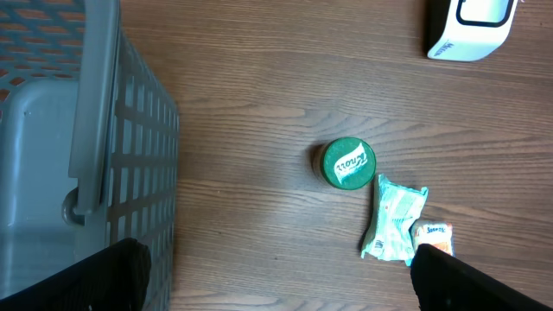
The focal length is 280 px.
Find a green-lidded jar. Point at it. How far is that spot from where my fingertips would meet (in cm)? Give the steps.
Where the fingertips would meet: pixel (274, 255), depth ≈ 9.5 cm
Green-lidded jar: pixel (344, 161), depth ≈ 33.6 cm
Forward = object depth - fingertip depth = 33.6 - 9.5 = 24.1 cm
Right of the fingertips ≈ 8.1 cm
Down from the fingertips ≈ -2.8 cm
Straight-line distance = √(forward² + right² + down²) = √(24.1² + 8.1² + (-2.8)²) = 25.6 cm
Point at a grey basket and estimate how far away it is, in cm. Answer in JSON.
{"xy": [89, 116], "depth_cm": 14.8}
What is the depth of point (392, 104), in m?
0.432
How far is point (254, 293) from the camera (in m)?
0.415
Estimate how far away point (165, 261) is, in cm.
33.9
